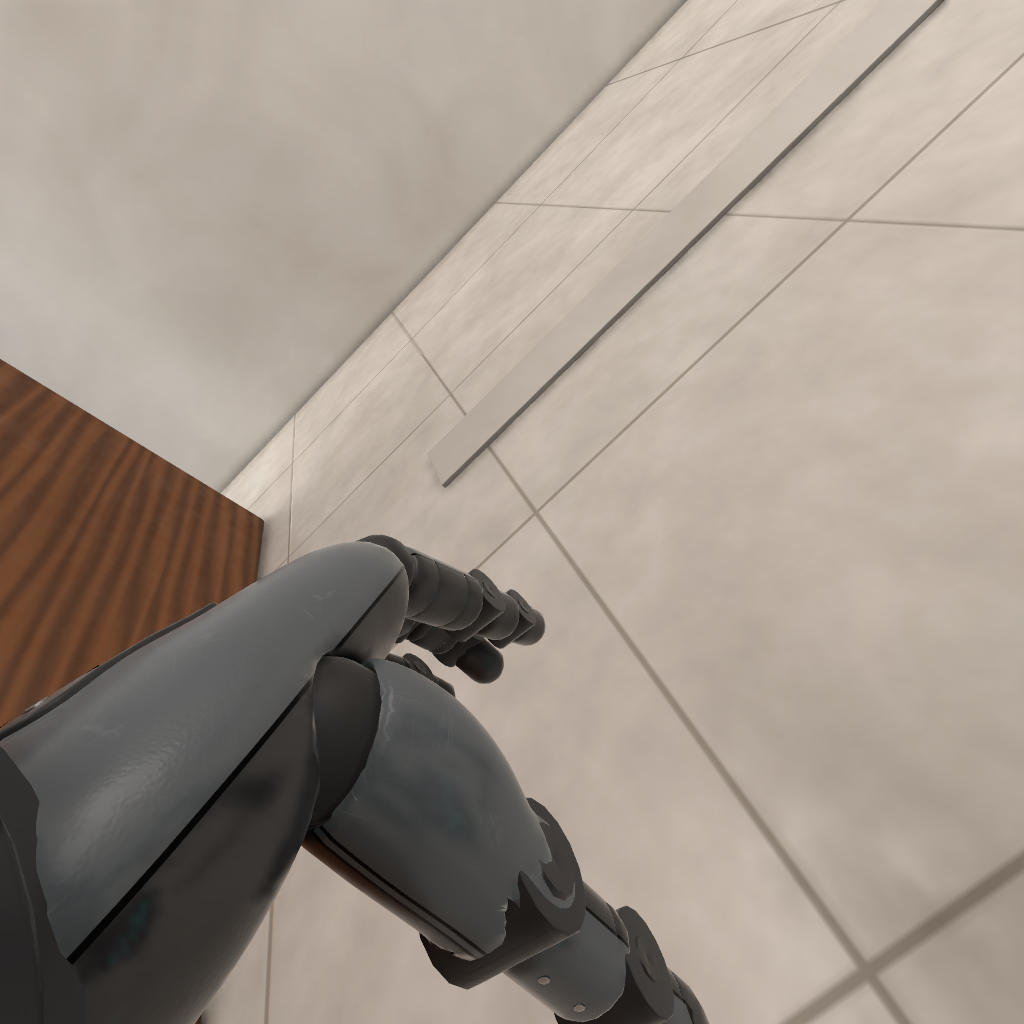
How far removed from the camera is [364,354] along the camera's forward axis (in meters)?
1.760

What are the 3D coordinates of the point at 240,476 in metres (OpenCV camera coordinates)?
(-0.971, -0.127, 1.914)

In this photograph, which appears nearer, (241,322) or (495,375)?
(495,375)

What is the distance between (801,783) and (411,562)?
13.39 inches

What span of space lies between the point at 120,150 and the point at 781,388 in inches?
71.14

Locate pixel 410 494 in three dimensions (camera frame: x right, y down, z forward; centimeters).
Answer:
(-18.1, -3.1, 95.4)

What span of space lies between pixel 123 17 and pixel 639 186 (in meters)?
1.364

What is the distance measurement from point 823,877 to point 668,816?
101 millimetres

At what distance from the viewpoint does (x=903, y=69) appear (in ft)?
2.377

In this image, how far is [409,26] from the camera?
4.920 ft

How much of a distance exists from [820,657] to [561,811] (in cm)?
23.7

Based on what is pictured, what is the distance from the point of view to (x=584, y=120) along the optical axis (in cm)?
165.2

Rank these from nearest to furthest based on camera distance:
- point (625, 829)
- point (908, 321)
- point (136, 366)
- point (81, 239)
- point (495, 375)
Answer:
point (625, 829)
point (908, 321)
point (495, 375)
point (81, 239)
point (136, 366)

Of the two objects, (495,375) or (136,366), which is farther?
(136,366)

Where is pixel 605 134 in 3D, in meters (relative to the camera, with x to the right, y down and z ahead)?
(0.250, -1.007, 1.429)

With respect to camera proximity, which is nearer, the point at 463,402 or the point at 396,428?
the point at 463,402

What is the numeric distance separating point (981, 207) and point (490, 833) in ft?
2.339

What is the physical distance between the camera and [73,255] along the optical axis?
1.512 metres

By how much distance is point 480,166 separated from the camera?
1720 mm

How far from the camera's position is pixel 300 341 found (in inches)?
70.99

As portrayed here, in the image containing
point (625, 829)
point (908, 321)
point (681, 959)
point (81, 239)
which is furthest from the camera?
point (81, 239)

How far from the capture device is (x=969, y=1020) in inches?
9.98

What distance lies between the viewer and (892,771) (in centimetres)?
32.2
